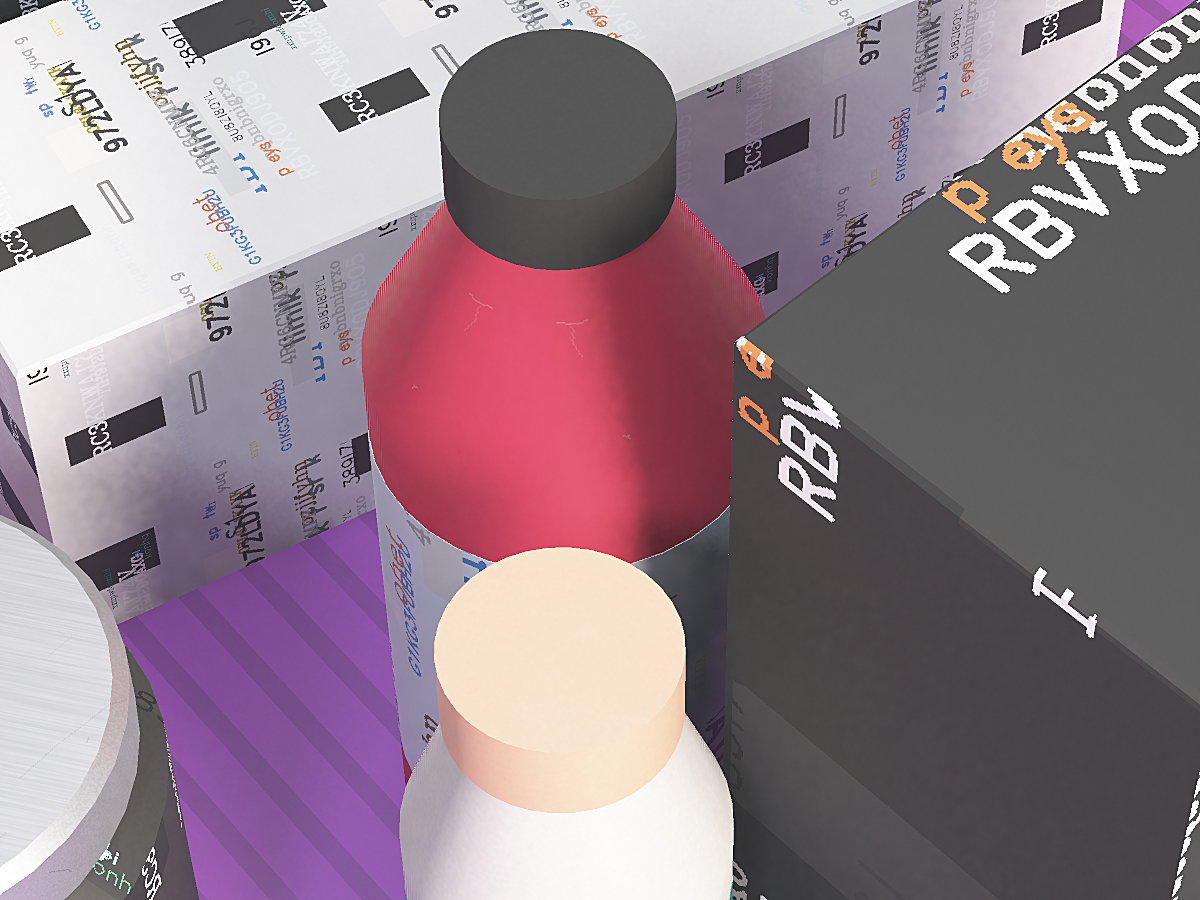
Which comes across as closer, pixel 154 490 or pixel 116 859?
pixel 116 859

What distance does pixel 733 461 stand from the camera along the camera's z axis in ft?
1.345

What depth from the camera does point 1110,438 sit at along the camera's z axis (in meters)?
0.383

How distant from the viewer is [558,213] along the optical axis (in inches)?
16.78

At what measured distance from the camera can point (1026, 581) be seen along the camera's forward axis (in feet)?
1.227

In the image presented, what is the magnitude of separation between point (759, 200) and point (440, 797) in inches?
7.01

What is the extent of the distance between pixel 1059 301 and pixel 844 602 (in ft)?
0.146

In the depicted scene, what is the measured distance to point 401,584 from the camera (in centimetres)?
48.8

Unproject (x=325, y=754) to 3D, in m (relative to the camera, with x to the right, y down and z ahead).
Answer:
(-0.044, 0.049, 0.550)

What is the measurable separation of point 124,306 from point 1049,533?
7.49 inches

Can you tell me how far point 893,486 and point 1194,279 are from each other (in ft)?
0.147

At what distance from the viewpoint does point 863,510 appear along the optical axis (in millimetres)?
393

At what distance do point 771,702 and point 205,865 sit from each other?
0.133m

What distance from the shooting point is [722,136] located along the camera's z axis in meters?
0.558

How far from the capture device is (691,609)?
0.479m

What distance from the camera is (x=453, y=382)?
449 millimetres

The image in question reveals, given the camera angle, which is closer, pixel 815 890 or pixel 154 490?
pixel 815 890

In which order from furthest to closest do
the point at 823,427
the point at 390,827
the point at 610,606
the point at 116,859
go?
the point at 390,827, the point at 116,859, the point at 610,606, the point at 823,427

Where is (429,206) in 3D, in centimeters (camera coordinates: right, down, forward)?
(-2.6, -3.8, 53.2)

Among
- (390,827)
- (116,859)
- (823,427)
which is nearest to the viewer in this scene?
(823,427)

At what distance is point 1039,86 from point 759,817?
18.1cm

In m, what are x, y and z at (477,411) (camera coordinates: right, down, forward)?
(-0.016, -0.005, 0.449)
